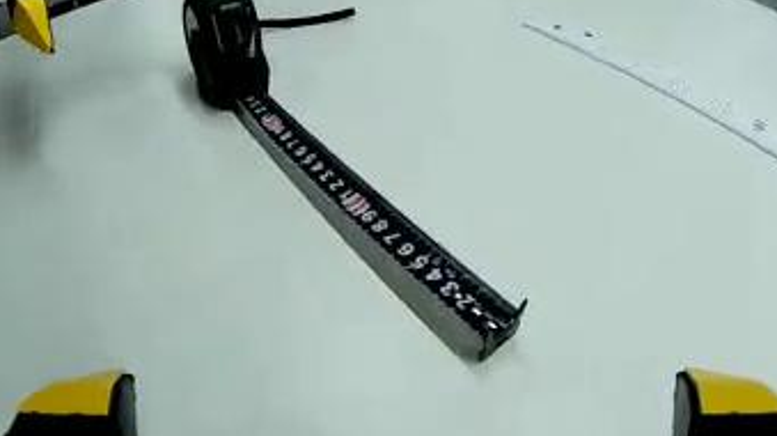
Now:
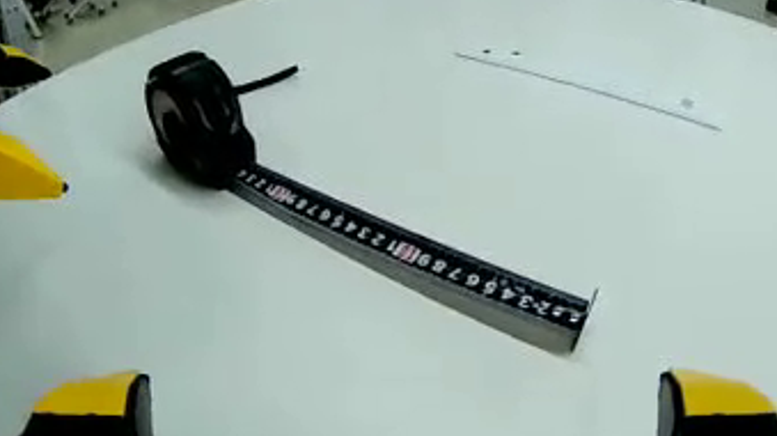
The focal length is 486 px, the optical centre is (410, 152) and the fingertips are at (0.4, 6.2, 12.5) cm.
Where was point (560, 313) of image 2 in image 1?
[479, 313]
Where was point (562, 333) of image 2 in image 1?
[472, 337]
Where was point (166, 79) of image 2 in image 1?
out of view
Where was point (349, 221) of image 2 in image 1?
[318, 161]
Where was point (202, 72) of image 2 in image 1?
out of view
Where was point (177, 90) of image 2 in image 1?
[201, 8]
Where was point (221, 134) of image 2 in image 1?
[232, 56]
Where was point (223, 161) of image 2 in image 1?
[233, 83]
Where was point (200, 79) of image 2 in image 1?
[222, 0]
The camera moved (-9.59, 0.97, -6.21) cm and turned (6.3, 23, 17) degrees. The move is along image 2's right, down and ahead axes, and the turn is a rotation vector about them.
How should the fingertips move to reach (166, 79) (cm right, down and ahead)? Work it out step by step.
Match in image 1: out of view, so can't triangulate
Depth by eye ≈ 29.8 cm
Right of the camera ≈ -16.6 cm
Down from the camera ≈ -5.0 cm
Offset = (right, down, depth) - fingertips = (-16.6, -5.0, 29.8) - (0.4, 6.2, 12.5) = (-17.0, -11.2, 17.3) cm
If I closed now, would that point be between the fingertips? no
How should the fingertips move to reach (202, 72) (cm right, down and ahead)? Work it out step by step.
Match in image 1: out of view, so can't triangulate
Depth by eye ≈ 30.7 cm
Right of the camera ≈ -14.1 cm
Down from the camera ≈ -5.5 cm
Offset = (right, down, depth) - fingertips = (-14.1, -5.5, 30.7) - (0.4, 6.2, 12.5) = (-14.5, -11.7, 18.2) cm
If I closed now, would that point be between the fingertips? no
